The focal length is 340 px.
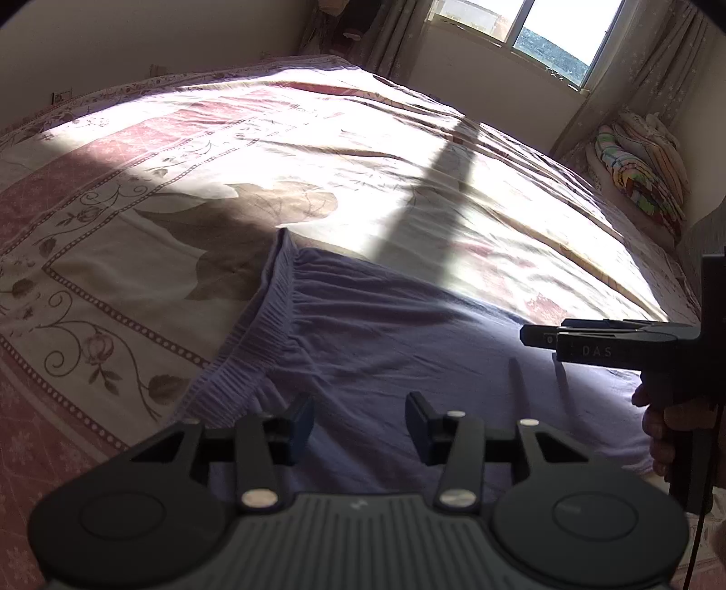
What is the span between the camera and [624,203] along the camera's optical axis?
1.309 meters

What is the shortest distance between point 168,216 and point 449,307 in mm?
257

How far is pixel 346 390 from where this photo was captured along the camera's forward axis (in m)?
0.195

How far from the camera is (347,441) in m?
0.173

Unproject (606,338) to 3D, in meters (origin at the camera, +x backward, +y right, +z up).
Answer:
(-0.189, 0.172, -0.013)

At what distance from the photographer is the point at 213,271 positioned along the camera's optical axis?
22.8 cm

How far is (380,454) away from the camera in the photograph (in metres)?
0.172

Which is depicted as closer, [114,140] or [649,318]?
[114,140]

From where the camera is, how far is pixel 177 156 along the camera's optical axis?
12.74 inches

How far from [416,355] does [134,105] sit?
2.040 feet

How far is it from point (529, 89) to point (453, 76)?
21.68 inches

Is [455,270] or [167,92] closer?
[455,270]

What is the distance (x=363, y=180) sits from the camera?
405mm

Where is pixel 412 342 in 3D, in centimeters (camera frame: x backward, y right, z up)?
(-24.0, 3.9, -1.6)

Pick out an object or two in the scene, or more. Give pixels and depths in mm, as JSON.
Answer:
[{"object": "bed", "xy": [226, 136], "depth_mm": 391}, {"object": "purple garment", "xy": [385, 336], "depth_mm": 235}]

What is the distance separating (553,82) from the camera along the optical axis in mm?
1623

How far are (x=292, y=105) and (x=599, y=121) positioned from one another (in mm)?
2273

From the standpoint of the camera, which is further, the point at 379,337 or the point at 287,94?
the point at 287,94
